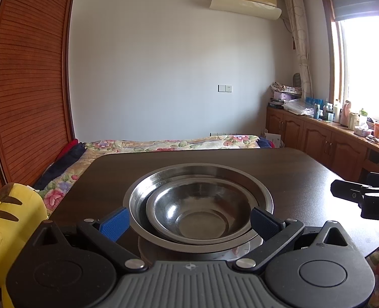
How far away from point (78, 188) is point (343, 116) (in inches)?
65.69

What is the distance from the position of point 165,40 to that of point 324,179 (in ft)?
6.229

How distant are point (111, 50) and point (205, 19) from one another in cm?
103.8

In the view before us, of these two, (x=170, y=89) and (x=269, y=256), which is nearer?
(x=269, y=256)

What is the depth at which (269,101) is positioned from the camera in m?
2.045

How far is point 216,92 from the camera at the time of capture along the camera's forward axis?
1953 mm

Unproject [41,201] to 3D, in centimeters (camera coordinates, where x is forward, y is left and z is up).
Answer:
(45.9, 48.4, -14.5)

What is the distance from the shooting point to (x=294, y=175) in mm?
375

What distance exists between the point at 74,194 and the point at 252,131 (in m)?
2.108

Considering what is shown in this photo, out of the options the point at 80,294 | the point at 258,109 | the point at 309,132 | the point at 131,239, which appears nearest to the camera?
the point at 80,294

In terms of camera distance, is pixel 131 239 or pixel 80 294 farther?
pixel 131 239

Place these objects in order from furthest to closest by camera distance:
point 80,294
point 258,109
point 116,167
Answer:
point 258,109 → point 116,167 → point 80,294

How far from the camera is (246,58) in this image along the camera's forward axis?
6.060 ft

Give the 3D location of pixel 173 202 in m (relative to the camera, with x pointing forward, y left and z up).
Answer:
(0.240, 0.021, -0.062)

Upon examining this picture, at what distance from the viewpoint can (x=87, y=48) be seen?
5.126 feet

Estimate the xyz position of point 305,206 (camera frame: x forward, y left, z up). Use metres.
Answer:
(0.267, -0.197, -0.087)

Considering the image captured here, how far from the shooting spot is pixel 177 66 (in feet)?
5.918

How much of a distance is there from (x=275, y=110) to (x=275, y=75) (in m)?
0.460

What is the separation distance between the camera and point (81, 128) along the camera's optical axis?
1.856 metres

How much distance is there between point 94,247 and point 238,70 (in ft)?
7.022

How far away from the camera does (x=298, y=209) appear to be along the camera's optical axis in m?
0.265

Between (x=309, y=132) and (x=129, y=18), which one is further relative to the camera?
(x=129, y=18)

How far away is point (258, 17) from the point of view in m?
1.661
